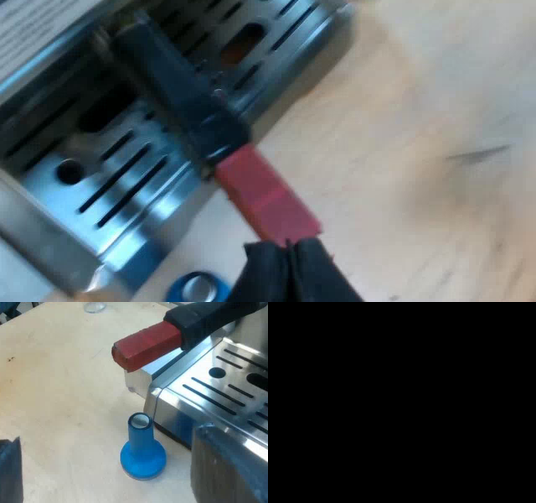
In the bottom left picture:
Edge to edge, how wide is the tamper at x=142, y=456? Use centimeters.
About 4.3 centimeters across.
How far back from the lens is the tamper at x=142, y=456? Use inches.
About 15.4 inches from the camera.
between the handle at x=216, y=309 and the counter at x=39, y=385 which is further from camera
The farther one is the counter.
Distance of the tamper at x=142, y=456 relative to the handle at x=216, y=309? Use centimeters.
18.2 centimeters or so.
